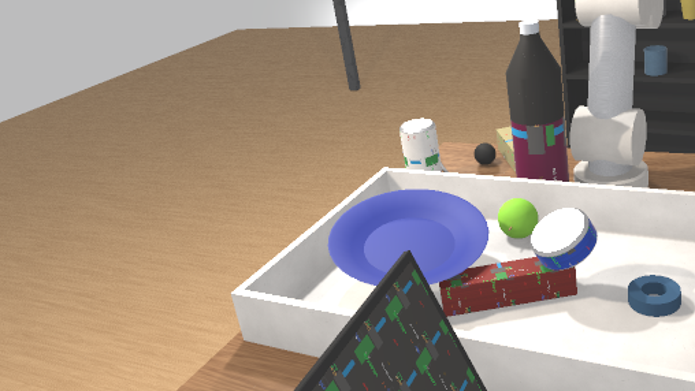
So which is further, the box @ (505, 286) or pixel (608, 70)?
Answer: pixel (608, 70)
How far from the camera would you say the plate @ (412, 226) is? A rough figure will do.
Answer: 1.08 metres
does pixel (506, 254) sit closer to the lens than the can @ (420, 145) does
Answer: yes
Which object has the greater depth, pixel (394, 181) or pixel (376, 272)?
Answer: pixel (394, 181)
Is the distance from the camera to pixel (387, 231) smaller than the distance from the camera to pixel (101, 342)?
Answer: yes
Can you measure the box @ (505, 286) to the can @ (420, 145)? A rough figure will do.
Answer: 0.41 metres
Camera distance of pixel (174, 328)? A rough figure will do.
Answer: 2.47 metres
what's the real distance the plate @ (412, 226) to pixel (506, 254)
A rough figure will do.
Answer: 0.15 metres
